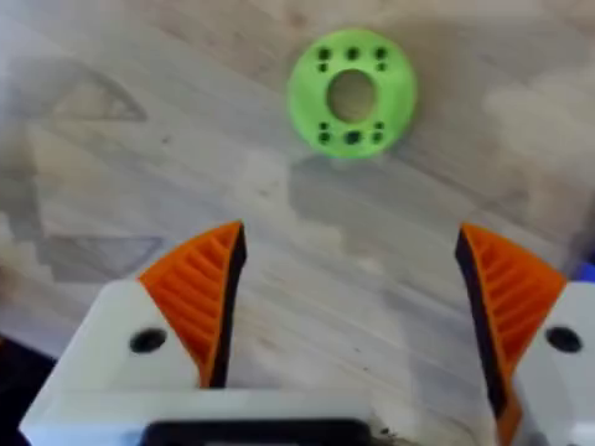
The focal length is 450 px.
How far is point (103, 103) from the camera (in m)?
0.352
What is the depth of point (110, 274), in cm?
40.5
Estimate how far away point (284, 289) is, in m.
0.402
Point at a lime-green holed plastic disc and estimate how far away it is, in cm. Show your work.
Pixel: (353, 48)
Opposite edges: (288, 94), (415, 94)
Size in the image = 415 - 288 = 127 px
Real size ≈ 9.1 cm
Distance from the camera = focal length * real size / size in the image = 450 * 9.1 / 127 = 32.2 cm
